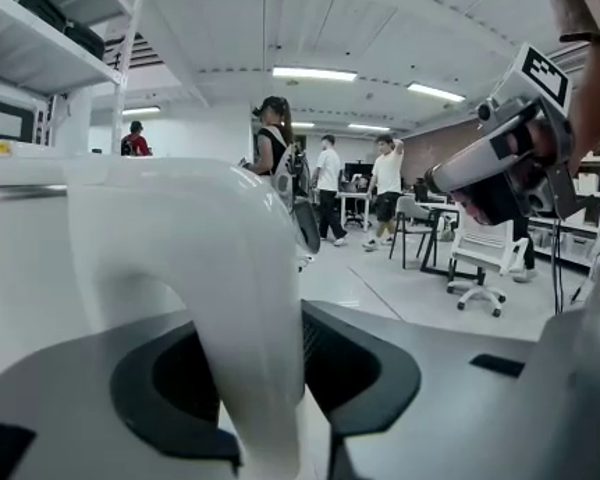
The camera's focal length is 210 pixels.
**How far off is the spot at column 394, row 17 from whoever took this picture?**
roughly 1.55 m

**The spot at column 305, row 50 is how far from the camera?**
roughly 2.28 m

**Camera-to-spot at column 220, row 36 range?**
roughly 1.80 m

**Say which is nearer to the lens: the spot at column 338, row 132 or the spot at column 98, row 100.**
the spot at column 98, row 100

